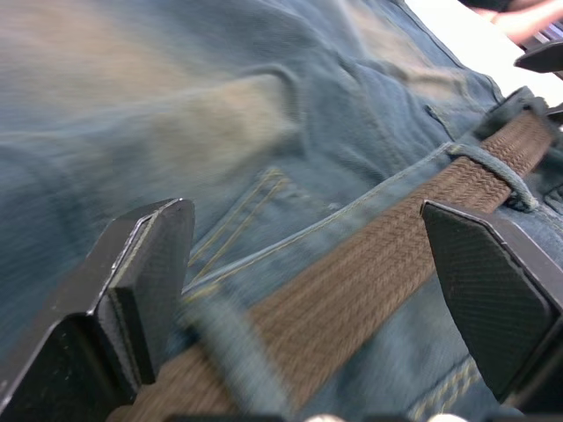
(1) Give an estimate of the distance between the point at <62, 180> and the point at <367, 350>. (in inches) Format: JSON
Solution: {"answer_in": 4.5}
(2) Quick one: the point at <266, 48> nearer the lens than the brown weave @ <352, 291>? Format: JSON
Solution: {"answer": false}
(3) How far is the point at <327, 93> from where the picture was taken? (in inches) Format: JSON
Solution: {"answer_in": 8.3}
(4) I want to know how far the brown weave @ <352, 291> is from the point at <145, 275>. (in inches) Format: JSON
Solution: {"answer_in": 3.2}
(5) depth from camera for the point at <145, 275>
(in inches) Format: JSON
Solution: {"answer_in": 2.6}
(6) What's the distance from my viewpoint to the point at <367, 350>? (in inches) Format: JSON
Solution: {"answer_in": 4.7}
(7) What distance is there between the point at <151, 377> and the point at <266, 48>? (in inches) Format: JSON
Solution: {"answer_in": 7.9}
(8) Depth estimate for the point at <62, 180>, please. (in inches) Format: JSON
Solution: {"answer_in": 4.3}
